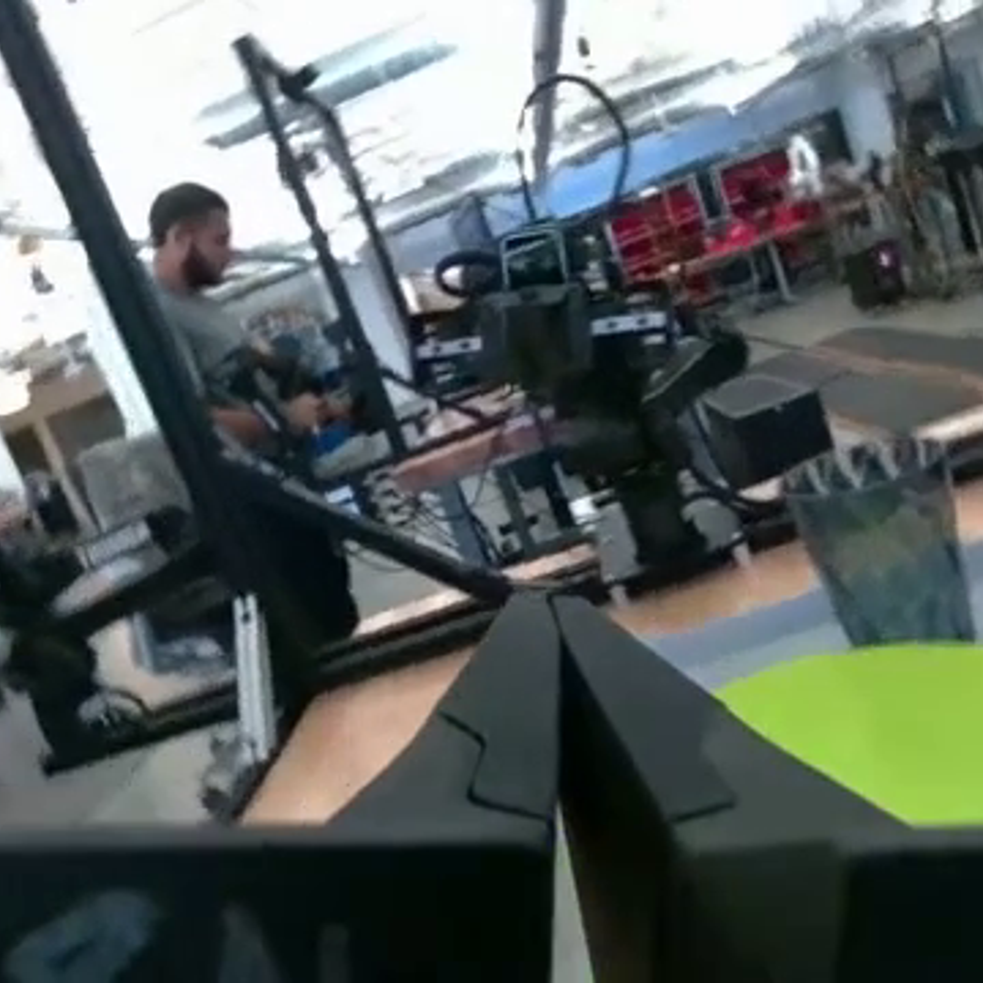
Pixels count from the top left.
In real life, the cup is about 116 millimeters long.
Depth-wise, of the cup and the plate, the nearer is the plate.
